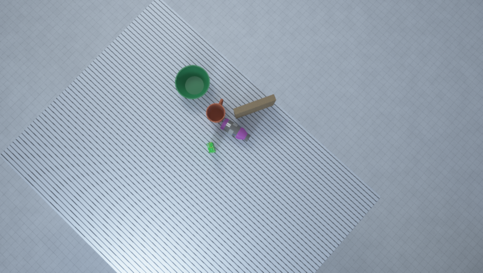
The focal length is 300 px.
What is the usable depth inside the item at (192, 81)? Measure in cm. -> 5
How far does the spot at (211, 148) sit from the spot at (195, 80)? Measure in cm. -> 29
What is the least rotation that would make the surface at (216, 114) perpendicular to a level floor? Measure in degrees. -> 90
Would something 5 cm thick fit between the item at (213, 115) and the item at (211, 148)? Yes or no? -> yes
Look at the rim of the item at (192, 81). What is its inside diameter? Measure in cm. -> 12
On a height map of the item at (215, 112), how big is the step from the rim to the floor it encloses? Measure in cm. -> 6
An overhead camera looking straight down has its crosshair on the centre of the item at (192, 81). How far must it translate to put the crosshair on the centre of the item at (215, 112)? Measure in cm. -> 15
